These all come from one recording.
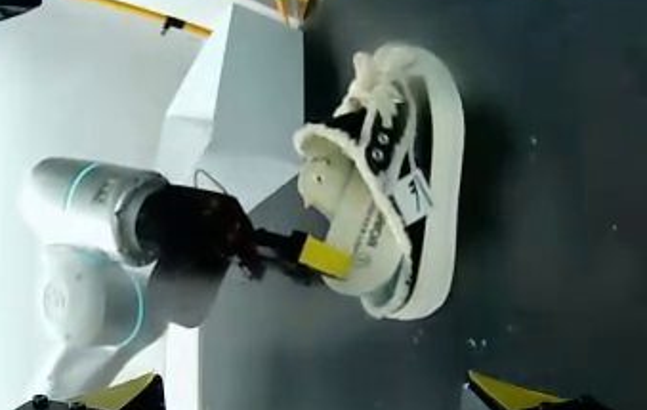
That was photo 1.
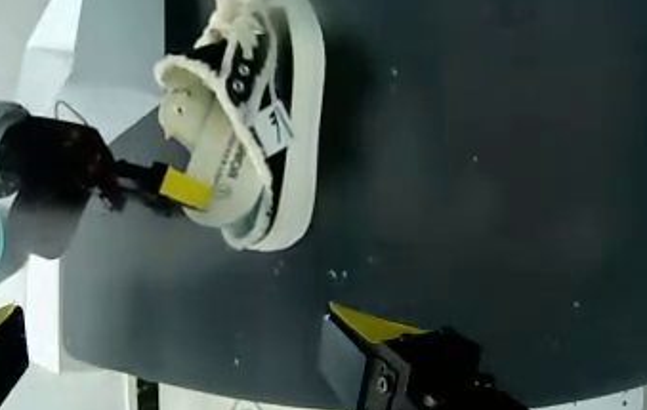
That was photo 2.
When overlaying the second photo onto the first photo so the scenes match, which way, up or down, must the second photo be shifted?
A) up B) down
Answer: B)
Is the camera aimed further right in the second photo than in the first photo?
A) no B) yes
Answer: B)
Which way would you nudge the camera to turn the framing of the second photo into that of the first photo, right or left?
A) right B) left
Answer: B)
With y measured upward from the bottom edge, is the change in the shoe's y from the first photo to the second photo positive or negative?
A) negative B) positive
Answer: B)
